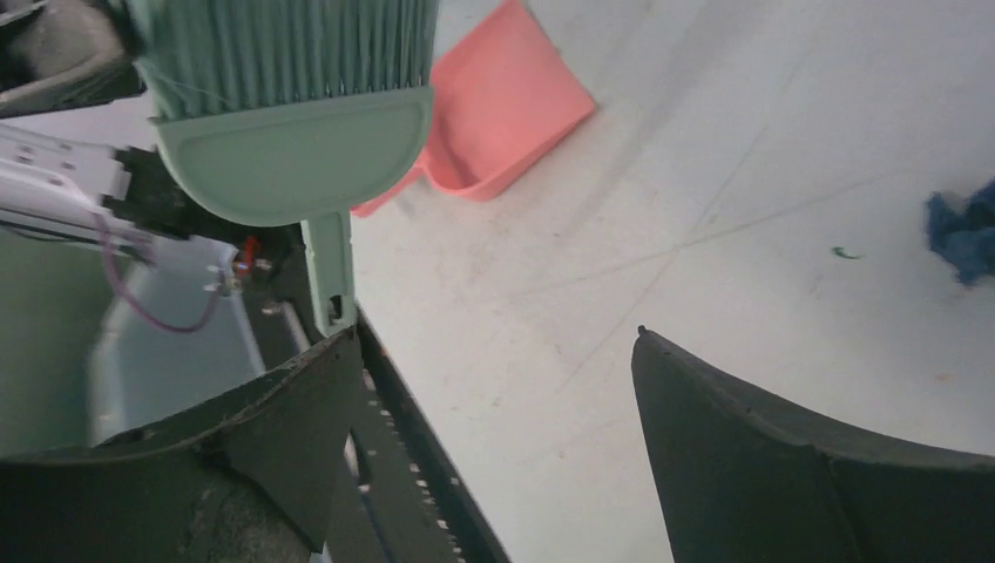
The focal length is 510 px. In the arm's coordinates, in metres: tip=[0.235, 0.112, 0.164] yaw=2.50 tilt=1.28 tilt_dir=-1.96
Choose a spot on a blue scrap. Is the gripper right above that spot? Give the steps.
Blue scrap: pixel (965, 235)
Where the gripper would land: (685, 380)
Offset right in the image ~ 0.119 m
Offset up in the image ~ 0.043 m
Image right, in the arm's axes = (cos(yaw), sin(yaw)) = (cos(2.50), sin(2.50)) = (-0.801, 0.598)
Image up, in the arm's axes = (-sin(yaw), cos(yaw)) = (-0.598, -0.801)
Move = offset right * image right + offset up * image up = 0.119 * (-0.801, 0.598) + 0.043 * (-0.598, -0.801) = (-0.121, 0.037) m
New position = tip + move = (0.235, 0.112) + (-0.121, 0.037) = (0.114, 0.149) m
Length of the move = sqrt((-0.121)**2 + 0.037**2) = 0.127 m
Lined up (within 0.02 m)? 0.127 >= 0.02, so no
